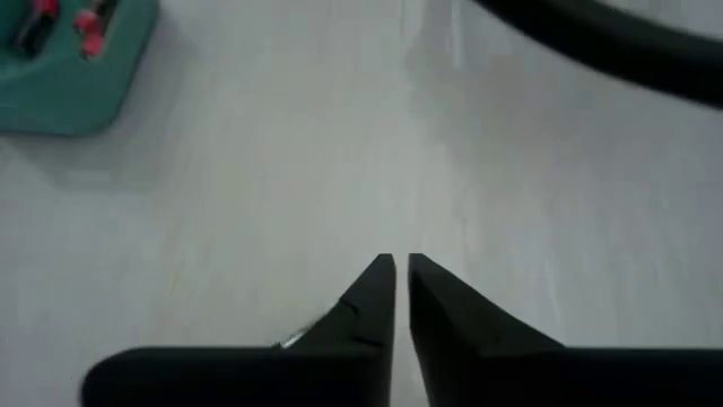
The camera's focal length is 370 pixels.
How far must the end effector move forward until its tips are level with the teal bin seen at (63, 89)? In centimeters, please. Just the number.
10.3

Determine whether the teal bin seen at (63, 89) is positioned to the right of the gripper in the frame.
Nope

